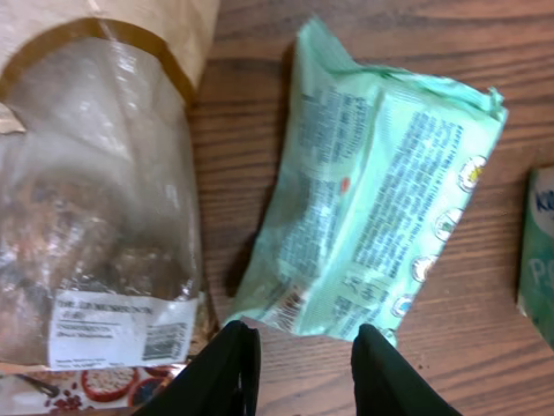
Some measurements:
If someone blew on the soft teal plastic packet seen at (394, 131) from the side facing away from the middle of the photo, which way would it drift in the image, left or right? Left.
Of right or left, which half of the picture lacks the soft teal plastic packet seen at (394, 131)? Left.
